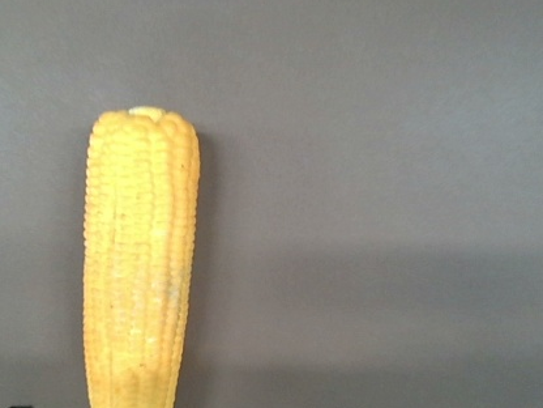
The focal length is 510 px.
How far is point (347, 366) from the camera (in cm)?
26.5
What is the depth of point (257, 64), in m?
0.25
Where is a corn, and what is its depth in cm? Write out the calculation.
Position in the image: (142, 164)
Edge pixels: (84, 274), (190, 279)
Span in pixels = √((190 - 84)² + (279 - 274)²) = 106 px
Actual span ≈ 4.6 cm
Distance = focal length · actual span / span in pixels = 510 · 4.6 / 106 = 22.1 cm
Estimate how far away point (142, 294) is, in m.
0.22
